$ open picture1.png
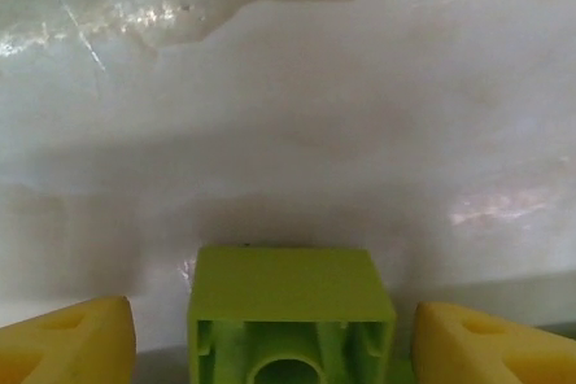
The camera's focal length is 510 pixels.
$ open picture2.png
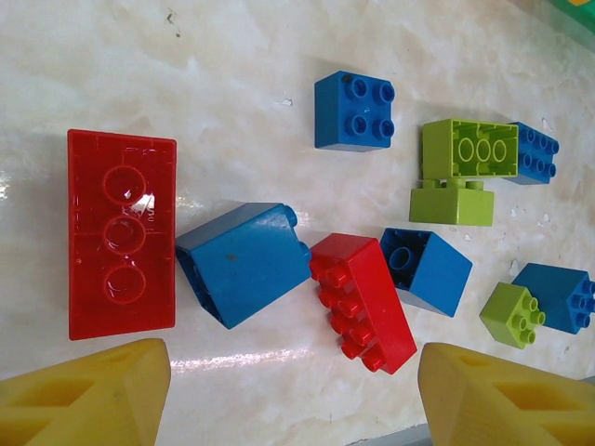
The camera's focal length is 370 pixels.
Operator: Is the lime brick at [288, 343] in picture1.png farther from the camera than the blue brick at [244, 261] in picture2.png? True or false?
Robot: false
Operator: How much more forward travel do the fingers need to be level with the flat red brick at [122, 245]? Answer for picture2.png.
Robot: ~32 mm
